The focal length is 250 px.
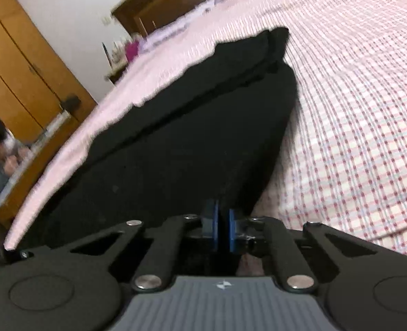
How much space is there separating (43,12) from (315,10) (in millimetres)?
3147

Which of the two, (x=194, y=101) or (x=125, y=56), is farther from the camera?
(x=125, y=56)

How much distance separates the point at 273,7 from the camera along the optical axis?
0.53 meters

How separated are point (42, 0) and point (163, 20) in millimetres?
1631

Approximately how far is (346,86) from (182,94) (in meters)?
0.30

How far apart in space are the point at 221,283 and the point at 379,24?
1.173 ft

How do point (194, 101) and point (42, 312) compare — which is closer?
point (42, 312)

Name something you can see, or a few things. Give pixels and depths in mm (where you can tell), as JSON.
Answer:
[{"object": "bedspread", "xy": [398, 101], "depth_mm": 153}, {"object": "cardigan", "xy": [192, 150]}]

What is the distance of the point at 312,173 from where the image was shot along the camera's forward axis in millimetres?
172

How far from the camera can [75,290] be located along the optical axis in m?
0.05

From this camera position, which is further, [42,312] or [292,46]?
[292,46]

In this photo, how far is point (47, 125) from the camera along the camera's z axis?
2.30m

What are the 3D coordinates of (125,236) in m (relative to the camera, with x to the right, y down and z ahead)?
(-0.027, 0.025, 0.084)

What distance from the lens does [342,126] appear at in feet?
0.58

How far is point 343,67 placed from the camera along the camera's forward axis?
8.88 inches

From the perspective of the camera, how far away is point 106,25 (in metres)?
2.28

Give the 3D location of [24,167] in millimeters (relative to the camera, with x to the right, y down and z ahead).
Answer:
(-862, 26, 1024)

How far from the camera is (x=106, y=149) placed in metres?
0.48
